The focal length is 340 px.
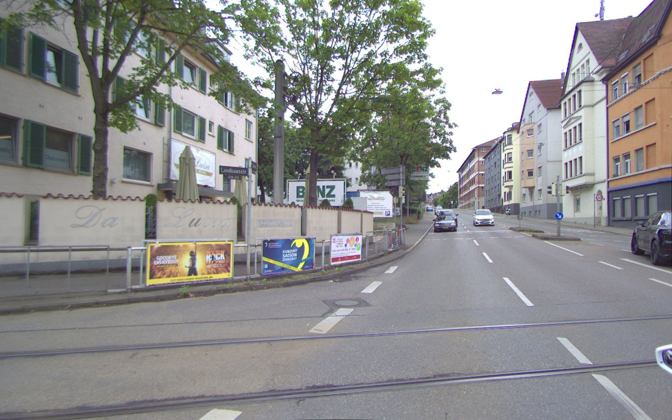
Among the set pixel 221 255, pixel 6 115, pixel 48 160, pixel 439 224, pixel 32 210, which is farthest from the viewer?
pixel 439 224

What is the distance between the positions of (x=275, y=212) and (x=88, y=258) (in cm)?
553

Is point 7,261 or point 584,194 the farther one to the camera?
point 584,194

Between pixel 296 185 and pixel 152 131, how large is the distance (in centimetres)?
1233

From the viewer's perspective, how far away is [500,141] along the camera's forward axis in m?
72.5

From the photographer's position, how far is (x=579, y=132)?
116ft

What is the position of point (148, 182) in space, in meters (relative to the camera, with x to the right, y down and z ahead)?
(-9.36, -1.43, 17.02)

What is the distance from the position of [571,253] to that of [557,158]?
40806 mm

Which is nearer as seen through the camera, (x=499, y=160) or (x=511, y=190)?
(x=511, y=190)

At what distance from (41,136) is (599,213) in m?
42.0

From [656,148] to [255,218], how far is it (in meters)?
29.8

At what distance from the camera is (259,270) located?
8.95m

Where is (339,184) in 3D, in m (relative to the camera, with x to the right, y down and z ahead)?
(0.10, -2.09, 27.08)

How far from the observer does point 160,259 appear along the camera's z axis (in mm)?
7388

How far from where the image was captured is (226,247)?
27.1 feet

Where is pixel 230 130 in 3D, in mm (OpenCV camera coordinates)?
(-7670, -5615, 24389)

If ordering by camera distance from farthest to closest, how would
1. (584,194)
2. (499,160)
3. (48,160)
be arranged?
1. (499,160)
2. (584,194)
3. (48,160)

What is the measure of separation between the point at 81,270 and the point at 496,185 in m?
78.7

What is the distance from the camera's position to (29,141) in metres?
11.7

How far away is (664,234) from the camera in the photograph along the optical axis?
9907 millimetres

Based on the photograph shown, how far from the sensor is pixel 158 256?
7333 mm

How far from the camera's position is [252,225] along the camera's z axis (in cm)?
1164

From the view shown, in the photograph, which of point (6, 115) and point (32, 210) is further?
point (6, 115)
